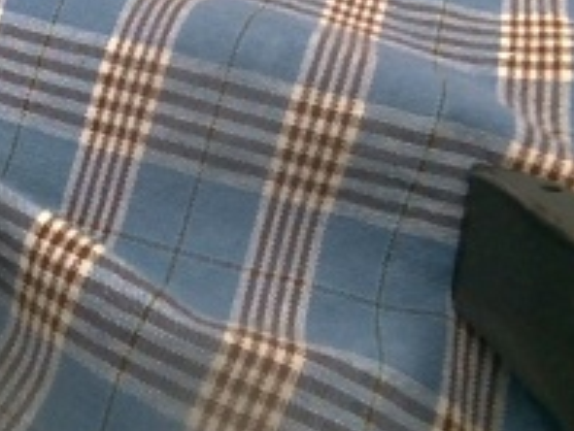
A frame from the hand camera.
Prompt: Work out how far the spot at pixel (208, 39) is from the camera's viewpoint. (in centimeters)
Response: 9.8

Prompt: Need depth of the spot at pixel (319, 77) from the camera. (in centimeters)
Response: 9.9

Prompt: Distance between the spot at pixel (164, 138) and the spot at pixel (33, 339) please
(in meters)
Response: 0.036

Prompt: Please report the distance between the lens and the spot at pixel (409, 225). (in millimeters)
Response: 103

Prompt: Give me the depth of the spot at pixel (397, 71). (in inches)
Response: 4.0

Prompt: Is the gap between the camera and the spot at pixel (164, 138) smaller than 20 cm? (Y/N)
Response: Y

